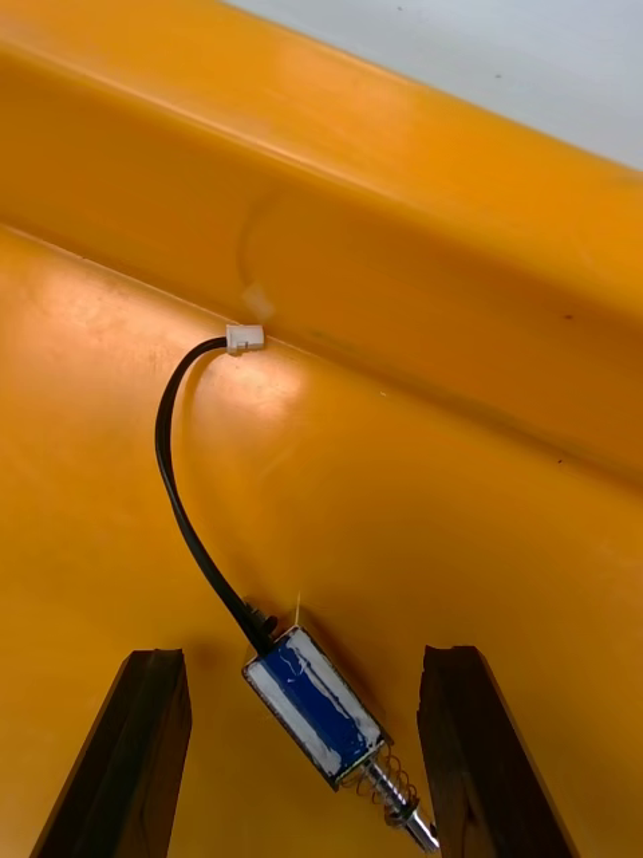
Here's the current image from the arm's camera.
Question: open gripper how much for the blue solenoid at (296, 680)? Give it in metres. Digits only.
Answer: 0.014

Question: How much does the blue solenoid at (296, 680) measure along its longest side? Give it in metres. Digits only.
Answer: 0.054

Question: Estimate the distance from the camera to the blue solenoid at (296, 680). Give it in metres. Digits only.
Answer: 0.103

